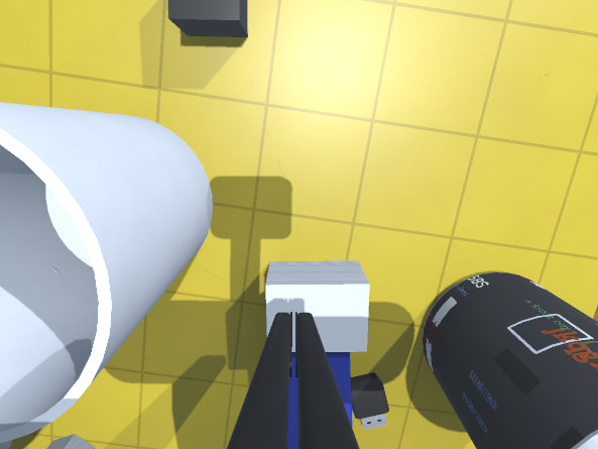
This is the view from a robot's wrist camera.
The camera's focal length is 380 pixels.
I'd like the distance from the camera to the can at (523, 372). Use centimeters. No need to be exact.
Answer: About 14 centimeters.
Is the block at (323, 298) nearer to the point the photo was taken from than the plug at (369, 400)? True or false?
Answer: true
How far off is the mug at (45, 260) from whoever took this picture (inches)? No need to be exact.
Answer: The camera is 7 inches from the mug at (45, 260).
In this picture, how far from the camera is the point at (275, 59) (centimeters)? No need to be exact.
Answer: Close to 18 centimeters.
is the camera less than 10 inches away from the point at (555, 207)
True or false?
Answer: true
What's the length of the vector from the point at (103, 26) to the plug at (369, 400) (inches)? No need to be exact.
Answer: Best guess: 9 inches.
